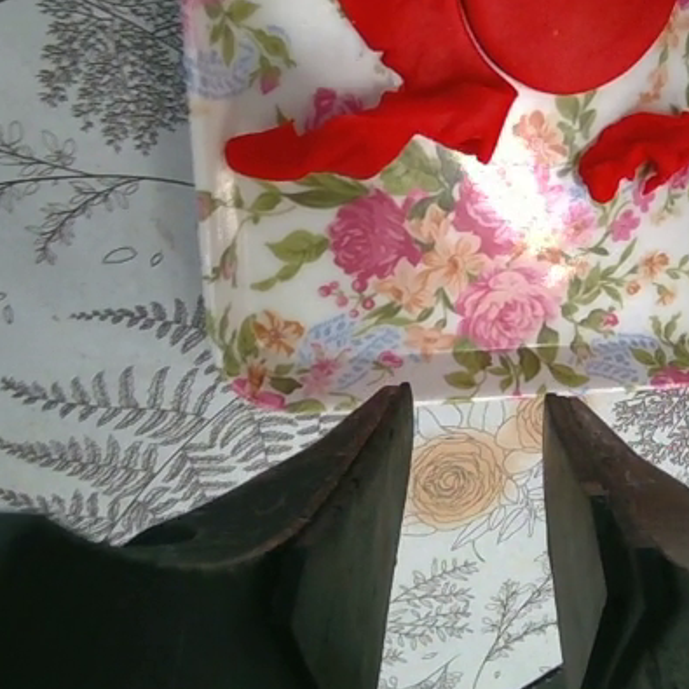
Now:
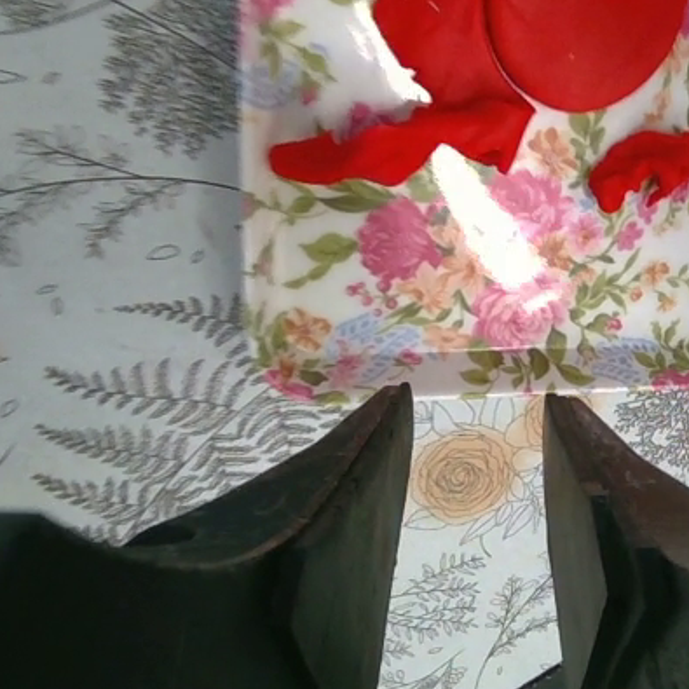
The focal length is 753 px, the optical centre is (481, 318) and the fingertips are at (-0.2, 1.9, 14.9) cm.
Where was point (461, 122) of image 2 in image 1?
[435, 108]
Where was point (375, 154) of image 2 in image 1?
[343, 145]
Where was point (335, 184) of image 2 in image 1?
[301, 178]
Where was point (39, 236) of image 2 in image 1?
out of view
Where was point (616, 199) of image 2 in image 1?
[609, 187]
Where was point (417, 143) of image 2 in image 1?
[388, 132]
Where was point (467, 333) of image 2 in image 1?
[451, 333]
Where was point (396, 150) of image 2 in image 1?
[366, 140]
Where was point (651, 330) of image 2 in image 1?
[650, 325]
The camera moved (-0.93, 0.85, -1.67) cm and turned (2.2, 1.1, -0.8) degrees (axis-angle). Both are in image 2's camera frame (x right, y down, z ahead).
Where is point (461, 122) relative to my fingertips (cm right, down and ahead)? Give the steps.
In image 1: (435, 108)
Lens distortion: small
Corrected for the turn = (435, 108) rotated by (-2.2, -1.1, 0.8) degrees = (424, 138)
Disparity in x = 424 - 461 = -37 px
Pixels from centre = 424 - 481 = -57 px
Depth = (focal length × move right - pixels from centre × move ahead) / disparity = (753 × (-0.93) - (-57) × (-1.67)) / (-37) = (-700.29 - 95.19) / (-37) = -795.48 / (-37) = 21.5 cm
Right of the camera = (x - centre x) × depth / focal length = (461 - 481) × 21.5 / 753 = -0.6 cm
Down from the camera = (y - centre y) × depth / focal length = (122 - 318) × 21.5 / 753 = -5.6 cm
From the fingertips = (right, down, depth) - fingertips = (-0.6, -5.6, 21.5) - (-0.2, 1.9, 14.9) = (-0.4, -7.5, 6.6) cm
Would the fingertips close on that exact spot? no
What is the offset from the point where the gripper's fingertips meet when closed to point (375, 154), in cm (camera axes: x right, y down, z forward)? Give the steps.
In image 1: (343, 145)
Lens distortion: small
Corrected for the turn = (343, 145) rotated by (-2.2, -1.1, 0.8) degrees = (331, 173)
Disparity in x = 331 - 375 = -44 px
Pixels from centre = 331 - 481 = -150 px
Depth = (focal length × move right - pixels from centre × move ahead) / disparity = (753 × (-0.93) - (-150) × (-1.67)) / (-44) = (-700.29 - 250.5) / (-44) = -950.79 / (-44) = 21.6 cm
Right of the camera = (x - centre x) × depth / focal length = (375 - 481) × 21.6 / 753 = -3.0 cm
Down from the camera = (y - centre y) × depth / focal length = (154 - 318) × 21.6 / 753 = -4.7 cm
From the fingertips = (right, down, depth) - fingertips = (-3.0, -4.7, 21.6) - (-0.2, 1.9, 14.9) = (-2.8, -6.6, 6.7) cm
Would the fingertips close on that exact spot? no
